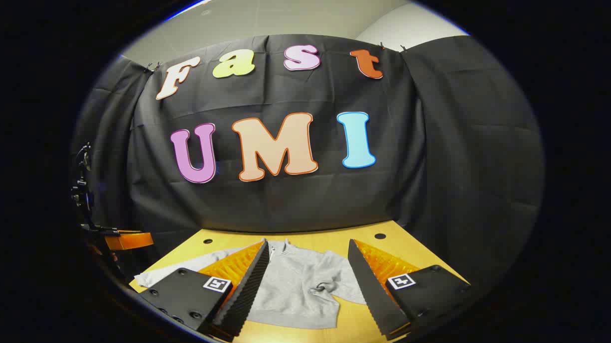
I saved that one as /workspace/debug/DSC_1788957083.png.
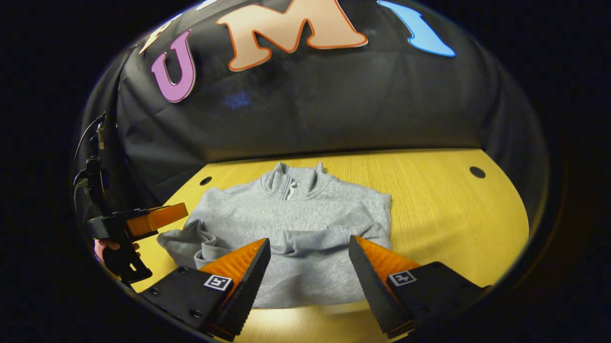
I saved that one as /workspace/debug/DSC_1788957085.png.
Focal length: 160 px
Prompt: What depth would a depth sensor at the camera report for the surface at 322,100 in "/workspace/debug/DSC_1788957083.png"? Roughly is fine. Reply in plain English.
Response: Somewhere near 74 centimeters.

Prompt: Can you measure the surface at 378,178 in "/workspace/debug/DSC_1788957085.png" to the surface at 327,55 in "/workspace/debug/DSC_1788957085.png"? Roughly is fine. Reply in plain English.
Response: About 36 centimeters apart.

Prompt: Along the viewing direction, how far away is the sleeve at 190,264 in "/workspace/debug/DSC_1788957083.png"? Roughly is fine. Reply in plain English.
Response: Estimated at 38 centimeters.

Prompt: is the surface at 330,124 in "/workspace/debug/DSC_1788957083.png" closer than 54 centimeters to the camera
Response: no

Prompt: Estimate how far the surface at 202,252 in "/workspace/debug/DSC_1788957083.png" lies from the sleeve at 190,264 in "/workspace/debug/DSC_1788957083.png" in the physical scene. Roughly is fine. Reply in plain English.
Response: Around 12 centimeters.

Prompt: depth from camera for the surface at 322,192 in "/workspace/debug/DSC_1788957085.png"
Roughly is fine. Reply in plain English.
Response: 32 centimeters.

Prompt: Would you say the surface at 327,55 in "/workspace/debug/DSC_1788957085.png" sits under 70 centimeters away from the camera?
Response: yes

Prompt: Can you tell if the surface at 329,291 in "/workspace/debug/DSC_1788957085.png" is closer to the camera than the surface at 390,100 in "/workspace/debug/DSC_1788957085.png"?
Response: yes

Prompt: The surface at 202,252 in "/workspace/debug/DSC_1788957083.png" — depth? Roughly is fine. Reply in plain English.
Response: 50 centimeters.

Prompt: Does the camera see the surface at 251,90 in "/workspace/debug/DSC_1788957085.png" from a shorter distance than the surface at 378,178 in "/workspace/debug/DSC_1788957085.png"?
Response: no

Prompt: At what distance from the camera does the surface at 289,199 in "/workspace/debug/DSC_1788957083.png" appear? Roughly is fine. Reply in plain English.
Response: 77 centimeters, roughly.

